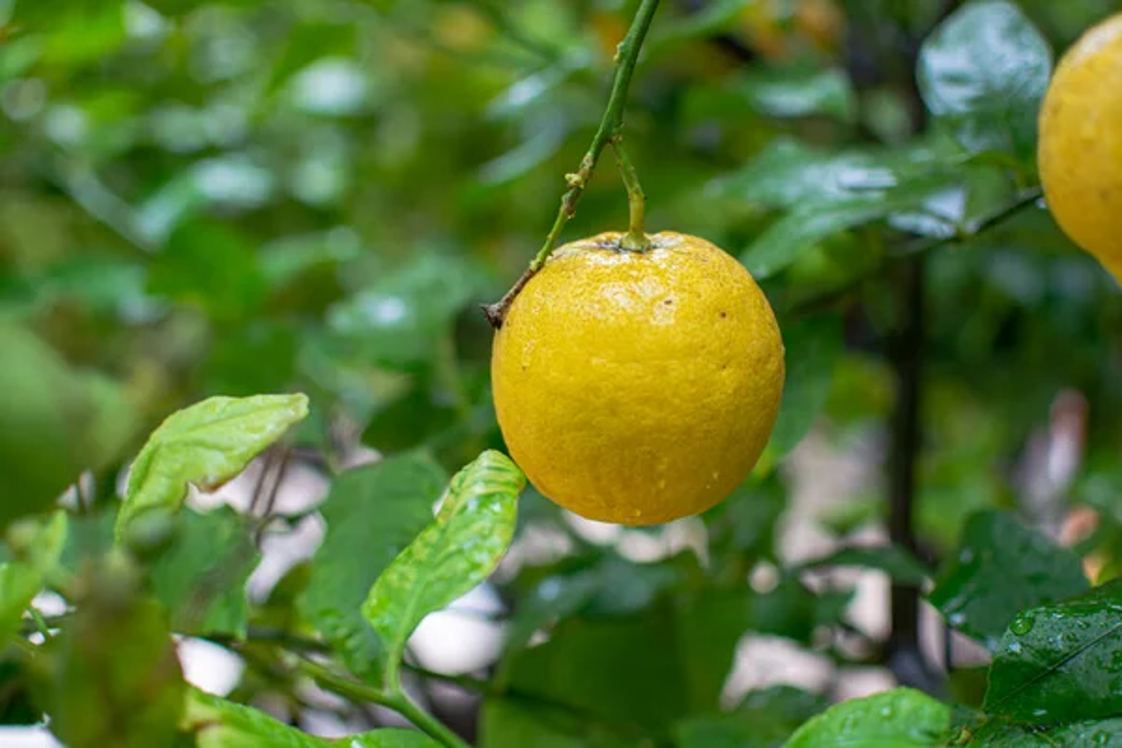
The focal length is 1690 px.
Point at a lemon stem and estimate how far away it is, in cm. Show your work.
Pixel: (632, 201)
Endpoints: (621, 137), (640, 251)
Span in the image = √((640 − 621)² + (251 − 137)²) = 116 px
Real span ≈ 2.8 cm
Distance = focal length × real span ÷ span in the image = 1690 × 2.8 ÷ 116 = 40.8 cm
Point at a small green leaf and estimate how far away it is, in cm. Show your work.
Pixel: (447, 552)
Endpoints: (386, 676), (513, 462)
Span in the image = √((513 − 386)² + (676 − 462)²) = 249 px
Real span ≈ 5.7 cm
Distance = focal length × real span ÷ span in the image = 1690 × 5.7 ÷ 249 = 38.7 cm
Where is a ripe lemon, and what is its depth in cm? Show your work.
Pixel: (638, 378)
Endpoints: (533, 483), (743, 270)
Span in the image = √((743 − 533)² + (483 − 270)²) = 299 px
Real span ≈ 6.9 cm
Distance = focal length × real span ÷ span in the image = 1690 × 6.9 ÷ 299 = 39.0 cm
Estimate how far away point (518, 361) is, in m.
0.40
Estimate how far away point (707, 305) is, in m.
0.39
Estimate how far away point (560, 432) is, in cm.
39.0
